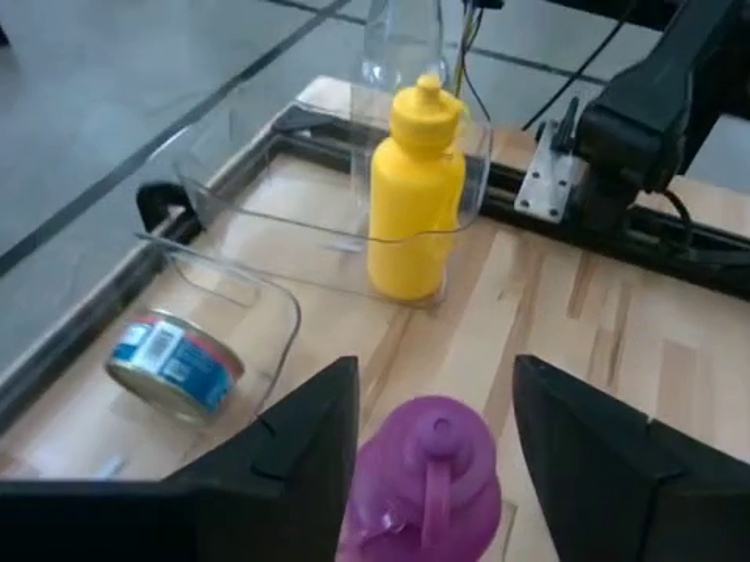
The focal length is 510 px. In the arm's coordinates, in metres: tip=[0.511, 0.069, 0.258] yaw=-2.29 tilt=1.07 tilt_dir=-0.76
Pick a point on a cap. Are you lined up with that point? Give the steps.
Cap: at (433, 425)
Going straight down, the gripper lands at: (404, 524)
Gap right in the image ≈ 0.009 m
Gap up in the image ≈ 0.026 m
Image right, in the arm's axes = (cos(yaw), sin(yaw)) = (cos(-2.29), sin(-2.29)) = (-0.659, -0.752)
Image up, in the arm's axes = (-sin(yaw), cos(yaw)) = (0.752, -0.659)
Move = gap right × image right + gap up × image up = 0.009 × (-0.659, -0.752) + 0.026 × (0.752, -0.659) = (0.014, -0.024) m
Target = tip + move = (0.511, 0.069) + (0.014, -0.024) = (0.525, 0.045) m
Distance to move = √(0.014² + (-0.024)²) = 0.028 m
Lined up (within 0.02 m)? 0.028 ≥ 0.02, so no
